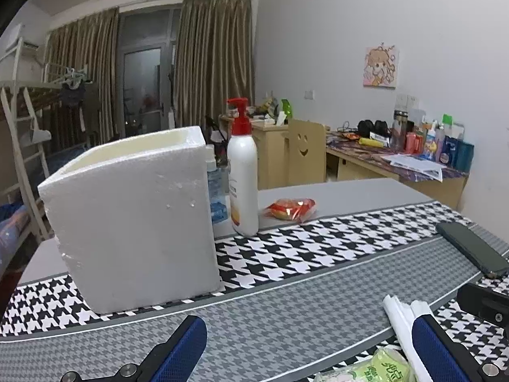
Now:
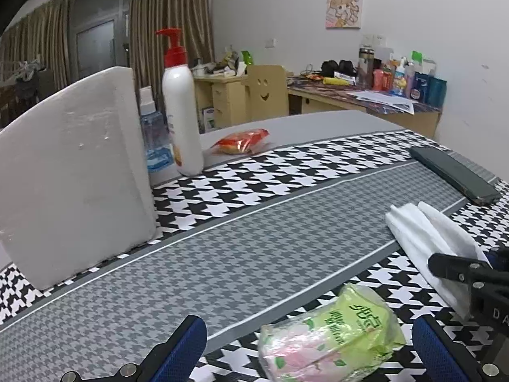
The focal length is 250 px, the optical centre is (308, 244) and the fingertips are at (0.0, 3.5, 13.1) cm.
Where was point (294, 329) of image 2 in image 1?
[341, 377]
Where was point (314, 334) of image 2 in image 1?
[356, 381]
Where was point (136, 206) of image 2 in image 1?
[207, 263]
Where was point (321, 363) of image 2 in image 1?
out of view
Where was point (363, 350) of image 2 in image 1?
out of view
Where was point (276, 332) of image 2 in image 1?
[327, 378]
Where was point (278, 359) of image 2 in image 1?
out of view
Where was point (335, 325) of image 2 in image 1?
[371, 376]
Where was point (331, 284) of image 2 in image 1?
[366, 345]
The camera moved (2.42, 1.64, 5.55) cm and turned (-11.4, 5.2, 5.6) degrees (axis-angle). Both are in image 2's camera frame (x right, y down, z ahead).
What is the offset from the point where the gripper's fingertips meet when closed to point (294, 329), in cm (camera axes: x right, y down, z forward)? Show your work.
Same point in image 1: (341, 377)
Lens distortion: too large to triangulate
Estimated depth ~ 12.7 cm
Right of the camera ~ -0.7 cm
Down from the camera ~ 4.5 cm
Offset = (right, down, depth) - fingertips = (-0.7, 4.5, 12.7) - (0.0, 3.5, 13.1) = (-0.7, 1.0, -0.4) cm
Would the fingertips close on that exact spot? yes
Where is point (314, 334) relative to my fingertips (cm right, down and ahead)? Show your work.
Same point in image 1: (356, 381)
Lens distortion: too large to triangulate
Estimated depth ~ 12.4 cm
Right of the camera ~ 0.3 cm
Down from the camera ~ 4.7 cm
Offset = (right, down, depth) - fingertips = (0.3, 4.7, 12.4) - (0.0, 3.5, 13.1) = (0.3, 1.2, -0.7) cm
Would the fingertips close on that exact spot? yes
